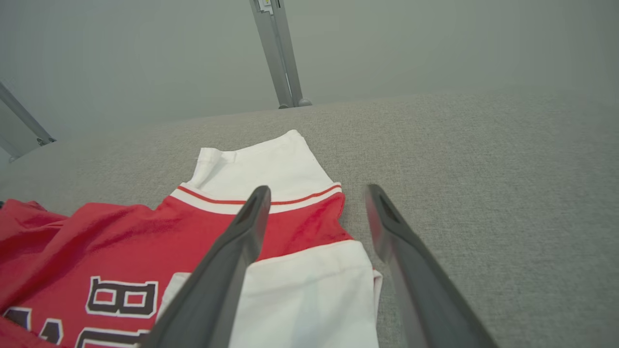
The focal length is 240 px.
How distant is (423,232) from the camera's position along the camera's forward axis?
170mm

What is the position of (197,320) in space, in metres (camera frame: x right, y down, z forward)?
(-0.027, 0.036, 0.057)

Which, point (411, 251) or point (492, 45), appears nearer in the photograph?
point (411, 251)

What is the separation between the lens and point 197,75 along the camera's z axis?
62.5 cm

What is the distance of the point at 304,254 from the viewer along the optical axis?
6.34 inches

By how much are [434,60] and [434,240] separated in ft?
1.66

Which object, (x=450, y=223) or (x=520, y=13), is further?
(x=520, y=13)

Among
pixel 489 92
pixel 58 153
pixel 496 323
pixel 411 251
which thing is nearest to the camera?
pixel 411 251

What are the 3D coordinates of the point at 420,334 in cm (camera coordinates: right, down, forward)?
(2.7, 4.0, 5.8)

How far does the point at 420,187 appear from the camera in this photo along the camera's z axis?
0.655 ft

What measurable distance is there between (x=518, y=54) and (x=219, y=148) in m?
0.62

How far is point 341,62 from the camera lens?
0.56 metres

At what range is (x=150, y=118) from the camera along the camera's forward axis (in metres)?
0.74

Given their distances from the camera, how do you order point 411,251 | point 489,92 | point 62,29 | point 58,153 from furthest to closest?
point 62,29, point 58,153, point 489,92, point 411,251

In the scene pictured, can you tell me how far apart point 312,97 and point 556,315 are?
60.1cm

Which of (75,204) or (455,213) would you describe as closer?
(455,213)

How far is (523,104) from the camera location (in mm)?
273

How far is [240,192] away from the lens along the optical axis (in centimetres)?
22.4

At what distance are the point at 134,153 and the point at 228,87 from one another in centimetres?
37.1

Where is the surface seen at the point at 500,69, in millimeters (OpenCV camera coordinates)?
(418, -226, 511)

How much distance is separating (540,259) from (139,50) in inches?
32.51

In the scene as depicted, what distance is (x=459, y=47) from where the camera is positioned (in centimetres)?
49.9

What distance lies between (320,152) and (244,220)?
0.574ft
